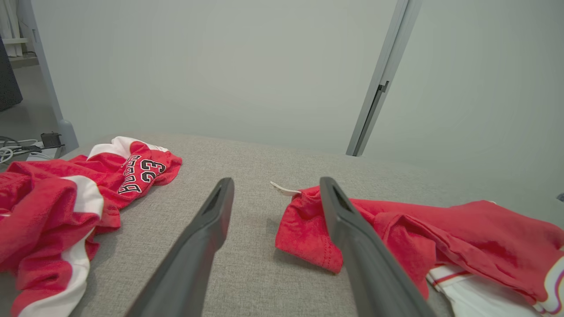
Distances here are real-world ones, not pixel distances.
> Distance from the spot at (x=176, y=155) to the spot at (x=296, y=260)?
Estimated: 25.4 cm.
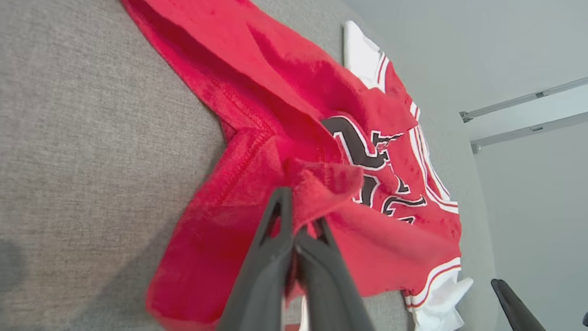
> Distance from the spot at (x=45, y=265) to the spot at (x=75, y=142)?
Estimated: 5.0 cm.
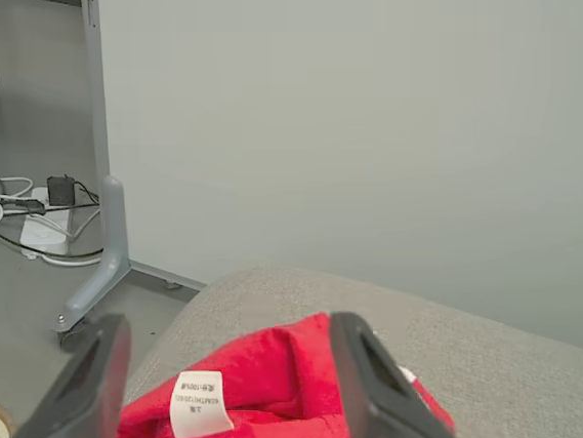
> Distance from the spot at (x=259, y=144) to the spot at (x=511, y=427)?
Estimated: 46.5 cm.
